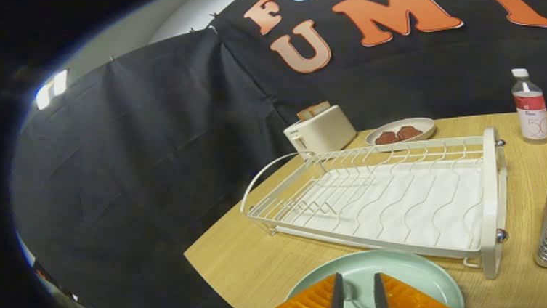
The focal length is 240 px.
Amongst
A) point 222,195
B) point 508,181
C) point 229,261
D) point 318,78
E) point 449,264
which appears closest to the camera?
point 449,264

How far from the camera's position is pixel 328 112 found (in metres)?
0.69

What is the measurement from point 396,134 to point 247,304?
0.56m

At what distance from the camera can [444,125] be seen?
0.50 m

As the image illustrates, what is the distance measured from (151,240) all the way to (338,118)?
93.9 centimetres

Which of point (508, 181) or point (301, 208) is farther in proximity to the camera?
point (301, 208)

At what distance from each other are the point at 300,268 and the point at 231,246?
0.869 ft

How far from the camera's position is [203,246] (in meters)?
0.65

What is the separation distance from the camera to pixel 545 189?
160 mm

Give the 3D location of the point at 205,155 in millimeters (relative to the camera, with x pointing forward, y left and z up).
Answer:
(1091, 323, 5)

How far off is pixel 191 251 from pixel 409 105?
2.875 ft

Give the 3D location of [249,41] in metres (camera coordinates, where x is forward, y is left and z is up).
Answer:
(1.040, 0.162, 0.628)

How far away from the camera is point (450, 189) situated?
0.929 ft

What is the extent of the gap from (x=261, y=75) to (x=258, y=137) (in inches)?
13.66

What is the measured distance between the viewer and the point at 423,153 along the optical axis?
428mm

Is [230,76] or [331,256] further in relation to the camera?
[230,76]

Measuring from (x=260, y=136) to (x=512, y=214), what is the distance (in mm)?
1073

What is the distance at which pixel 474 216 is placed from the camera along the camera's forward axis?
0.21m

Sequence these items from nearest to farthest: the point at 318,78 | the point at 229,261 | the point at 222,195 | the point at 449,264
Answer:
the point at 449,264, the point at 229,261, the point at 318,78, the point at 222,195

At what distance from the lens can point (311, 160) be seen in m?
0.55

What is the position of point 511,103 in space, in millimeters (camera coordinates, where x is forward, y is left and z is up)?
(385, -596, 206)

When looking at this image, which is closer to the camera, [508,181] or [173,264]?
[508,181]

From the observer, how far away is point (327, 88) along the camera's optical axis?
876 millimetres
